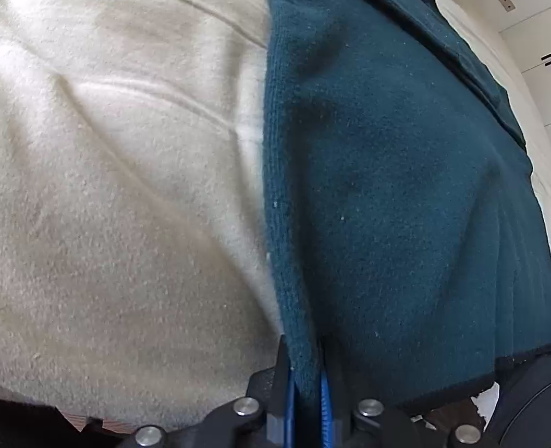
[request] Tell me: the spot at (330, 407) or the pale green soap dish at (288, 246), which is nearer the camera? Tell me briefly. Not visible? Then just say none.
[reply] none
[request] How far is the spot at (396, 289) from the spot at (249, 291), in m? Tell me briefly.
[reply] The spot at (396, 289) and the spot at (249, 291) are 0.070 m apart.
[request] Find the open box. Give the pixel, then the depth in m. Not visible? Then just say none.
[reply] none
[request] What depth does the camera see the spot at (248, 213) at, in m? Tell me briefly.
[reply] Along the camera's viewing axis, the spot at (248, 213) is 0.100 m out.
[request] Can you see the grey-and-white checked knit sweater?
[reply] no
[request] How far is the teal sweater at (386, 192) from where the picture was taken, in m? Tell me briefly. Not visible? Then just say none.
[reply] From the lens, the teal sweater at (386, 192) is about 0.139 m away.
